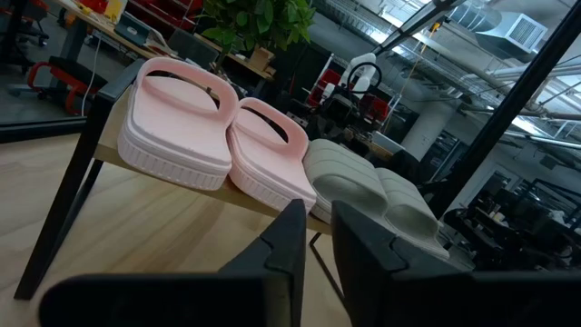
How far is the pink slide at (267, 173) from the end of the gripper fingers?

151 millimetres

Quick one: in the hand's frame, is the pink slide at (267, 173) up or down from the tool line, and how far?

38 millimetres down

